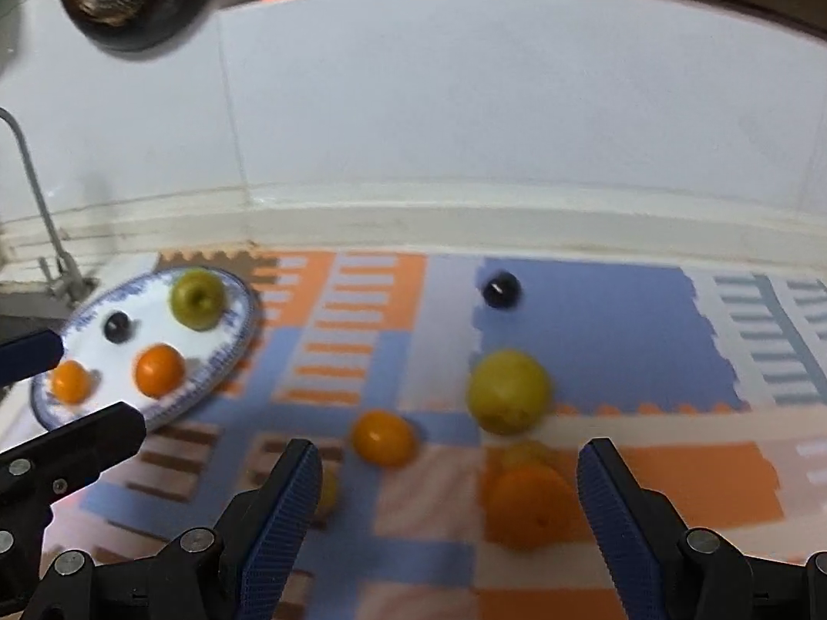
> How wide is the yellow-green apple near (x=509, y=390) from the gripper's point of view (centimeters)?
about 5 centimeters
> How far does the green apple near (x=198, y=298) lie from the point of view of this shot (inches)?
about 13 inches
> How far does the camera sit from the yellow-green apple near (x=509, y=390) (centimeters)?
about 25 centimeters
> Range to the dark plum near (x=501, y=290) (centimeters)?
about 36 centimeters
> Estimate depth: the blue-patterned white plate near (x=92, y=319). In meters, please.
about 0.36 meters
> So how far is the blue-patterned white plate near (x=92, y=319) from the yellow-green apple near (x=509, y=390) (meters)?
about 0.39 meters
